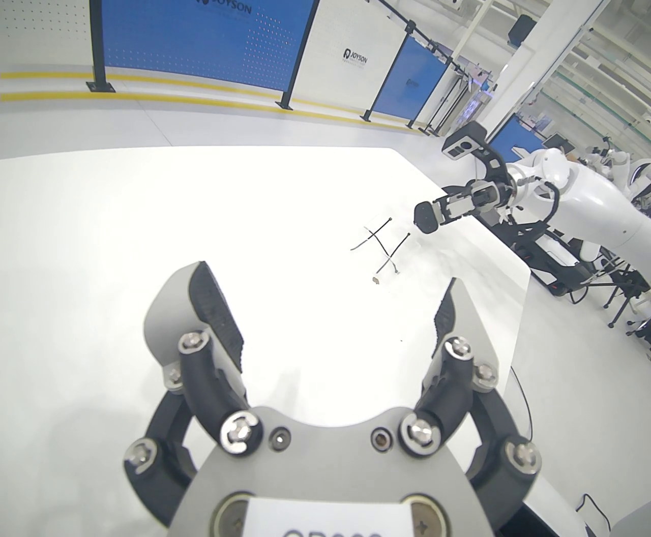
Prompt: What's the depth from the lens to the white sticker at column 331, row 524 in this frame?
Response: 0.04m

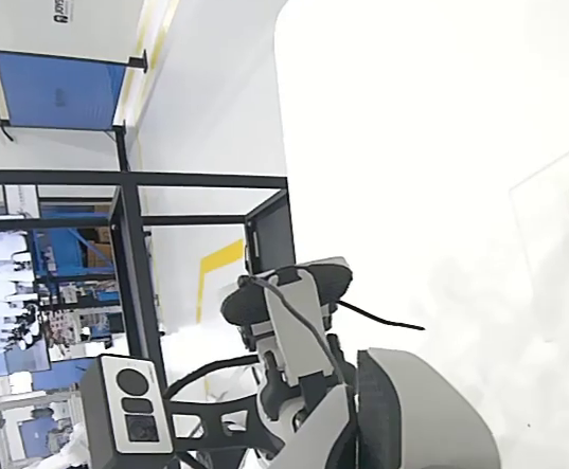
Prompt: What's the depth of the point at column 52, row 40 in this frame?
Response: 3.80m

